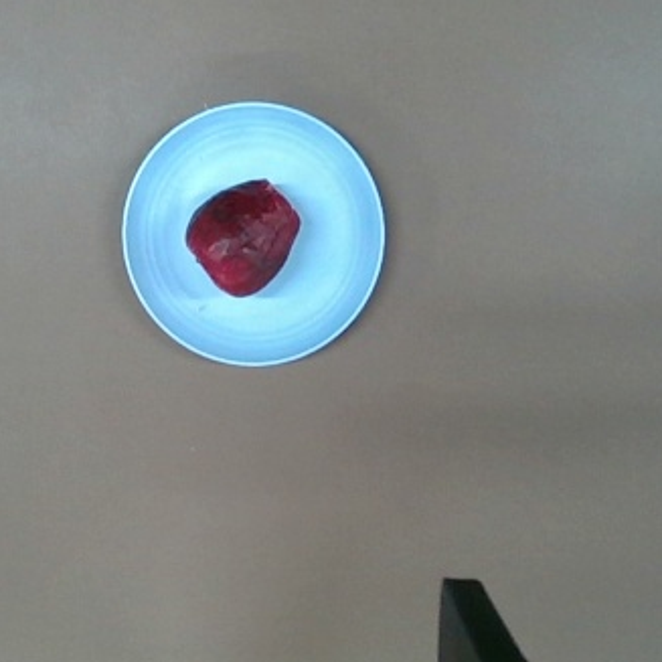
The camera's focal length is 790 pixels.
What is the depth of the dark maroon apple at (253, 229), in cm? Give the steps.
Real span ≈ 7.5 cm
Edges: (205, 268), (287, 202)
Span in the image = √((287 − 205)² + (268 − 202)²) = 105 px
Distance = focal length × real span ÷ span in the image = 790 × 7.5 ÷ 105 = 56.4 cm
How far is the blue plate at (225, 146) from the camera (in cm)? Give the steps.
Real span ≈ 19.9 cm
Edges: (254, 104), (254, 365)
Span in the image = 365 − 104 = 261 px
Distance = focal length × real span ÷ span in the image = 790 × 19.9 ÷ 261 = 60.2 cm
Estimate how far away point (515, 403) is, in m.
0.63
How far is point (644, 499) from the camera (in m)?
0.64
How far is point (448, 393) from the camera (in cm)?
63.3
